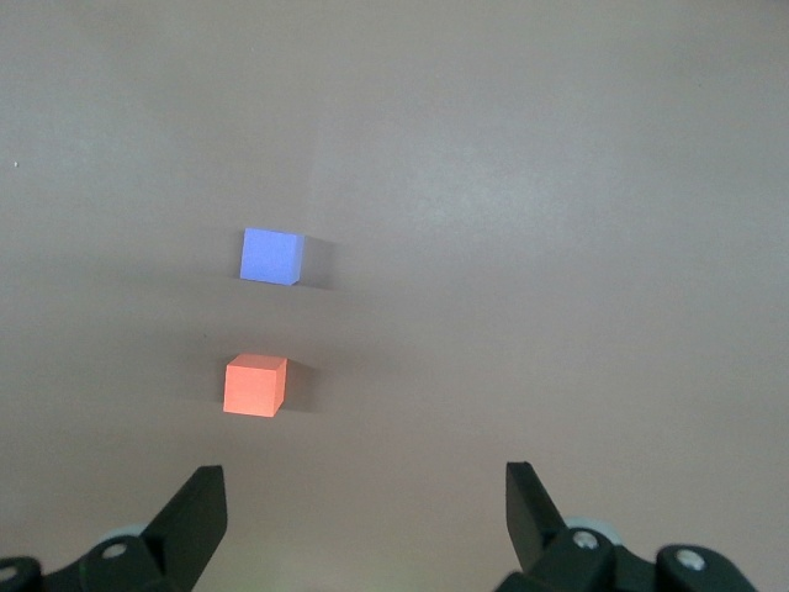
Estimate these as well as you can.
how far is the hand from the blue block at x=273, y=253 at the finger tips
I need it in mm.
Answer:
430 millimetres
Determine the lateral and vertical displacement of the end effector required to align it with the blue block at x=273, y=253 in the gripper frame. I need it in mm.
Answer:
left by 131 millimetres; up by 66 millimetres
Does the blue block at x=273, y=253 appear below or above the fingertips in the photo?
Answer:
above
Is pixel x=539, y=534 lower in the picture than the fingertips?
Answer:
yes
